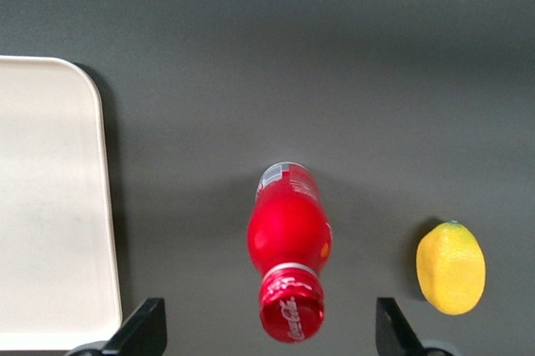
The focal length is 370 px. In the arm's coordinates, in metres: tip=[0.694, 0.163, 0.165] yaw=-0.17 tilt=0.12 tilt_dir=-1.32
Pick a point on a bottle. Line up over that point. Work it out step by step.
Bottle: pixel (288, 228)
Where the gripper would land: (266, 302)
Offset right in the picture ≈ 0.012 m
Offset up in the picture ≈ 0.018 m
Picture right, in the arm's axes = (cos(yaw), sin(yaw)) = (cos(-0.17), sin(-0.17)) = (0.986, -0.169)
Picture up, in the arm's axes = (-sin(yaw), cos(yaw)) = (0.169, 0.986)
Move = offset right × picture right + offset up × picture up = 0.012 × (0.986, -0.169) + 0.018 × (0.169, 0.986) = (0.015, 0.016) m
Target = tip + move = (0.694, 0.163) + (0.015, 0.016) = (0.709, 0.179) m
Length of the move = √(0.015² + 0.016²) = 0.022 m
Lined up before moving (within 0.02 m)? 0.022 ≥ 0.02, so no
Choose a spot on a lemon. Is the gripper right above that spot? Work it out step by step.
Lemon: pixel (450, 262)
Where the gripper would land: (266, 302)
Offset right in the picture ≈ 0.150 m
Offset up in the picture ≈ -0.052 m, ignoring height (the point only appears above the landing spot because of the viewpoint)
Picture right, in the arm's axes = (cos(yaw), sin(yaw)) = (cos(-0.17), sin(-0.17)) = (0.986, -0.169)
Picture up, in the arm's axes = (-sin(yaw), cos(yaw)) = (0.169, 0.986)
Move = offset right × picture right + offset up × picture up = 0.150 × (0.986, -0.169) + (-0.052) × (0.169, 0.986) = (0.139, -0.077) m
Target = tip + move = (0.694, 0.163) + (0.139, -0.077) = (0.833, 0.086) m
Length of the move = √(0.139² + (-0.077)²) = 0.159 m
Lined up (within 0.02 m)? 0.159 ≥ 0.02, so no
